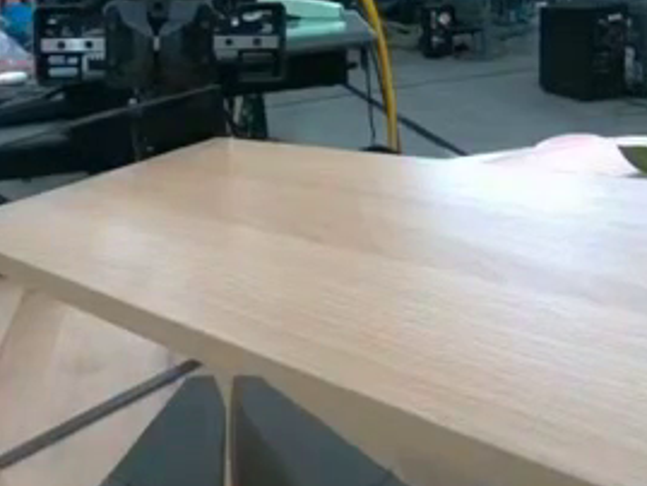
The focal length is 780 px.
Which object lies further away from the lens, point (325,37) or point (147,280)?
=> point (325,37)
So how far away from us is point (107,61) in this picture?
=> 21 inches
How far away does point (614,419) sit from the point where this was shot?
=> 7 inches
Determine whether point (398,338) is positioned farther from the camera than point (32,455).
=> no
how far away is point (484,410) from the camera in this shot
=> 7 inches
